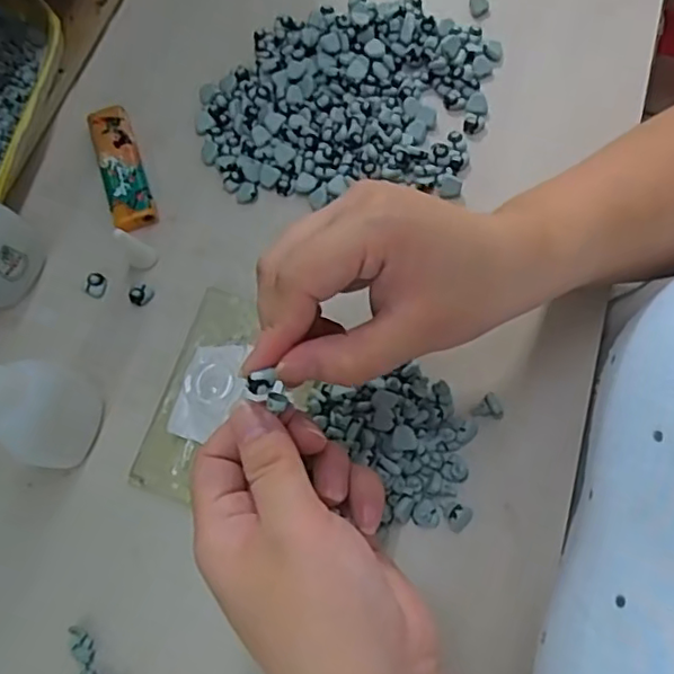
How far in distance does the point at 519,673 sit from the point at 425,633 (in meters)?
0.082

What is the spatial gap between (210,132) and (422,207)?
0.641 feet

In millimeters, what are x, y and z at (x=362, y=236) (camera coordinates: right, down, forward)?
(9, -35, 230)

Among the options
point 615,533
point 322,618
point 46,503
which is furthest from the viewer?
point 46,503

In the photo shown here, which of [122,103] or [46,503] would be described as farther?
[122,103]

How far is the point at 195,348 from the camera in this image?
339 mm

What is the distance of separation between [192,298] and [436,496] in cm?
16.3

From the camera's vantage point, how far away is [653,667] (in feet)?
0.705

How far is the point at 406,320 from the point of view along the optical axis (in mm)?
240

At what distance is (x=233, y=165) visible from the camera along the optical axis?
38.0 centimetres

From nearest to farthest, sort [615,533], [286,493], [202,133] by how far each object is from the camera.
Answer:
[286,493] < [615,533] < [202,133]

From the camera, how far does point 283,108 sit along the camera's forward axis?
38.4cm

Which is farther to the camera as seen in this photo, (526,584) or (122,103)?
(122,103)

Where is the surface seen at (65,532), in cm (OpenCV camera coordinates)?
(-13.0, 9.4, 32.0)

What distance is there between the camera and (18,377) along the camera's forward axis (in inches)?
10.81

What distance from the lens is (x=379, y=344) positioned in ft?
0.789

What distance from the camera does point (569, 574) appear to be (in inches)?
10.54

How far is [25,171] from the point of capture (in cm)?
37.7

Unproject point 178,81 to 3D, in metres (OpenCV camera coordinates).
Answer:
(-0.096, -0.155, 0.403)

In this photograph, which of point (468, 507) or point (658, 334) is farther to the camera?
point (468, 507)

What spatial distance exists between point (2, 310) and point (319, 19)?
0.255 m

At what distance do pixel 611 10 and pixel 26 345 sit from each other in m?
0.404

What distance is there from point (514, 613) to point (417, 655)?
92 mm
